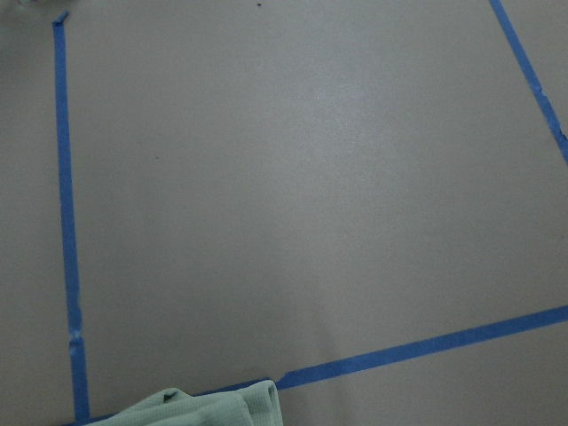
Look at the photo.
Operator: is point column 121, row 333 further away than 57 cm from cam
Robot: no
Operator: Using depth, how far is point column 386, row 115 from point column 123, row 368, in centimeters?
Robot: 27.8 cm
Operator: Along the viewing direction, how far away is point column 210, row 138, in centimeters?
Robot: 33.9 cm
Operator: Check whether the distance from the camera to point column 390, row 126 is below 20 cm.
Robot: no
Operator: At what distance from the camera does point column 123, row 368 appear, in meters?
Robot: 0.280 m
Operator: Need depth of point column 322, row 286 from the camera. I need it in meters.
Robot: 0.298 m
